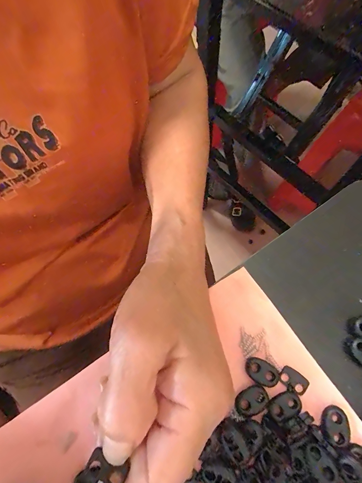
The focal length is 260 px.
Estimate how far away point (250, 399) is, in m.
0.166
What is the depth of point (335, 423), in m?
0.156
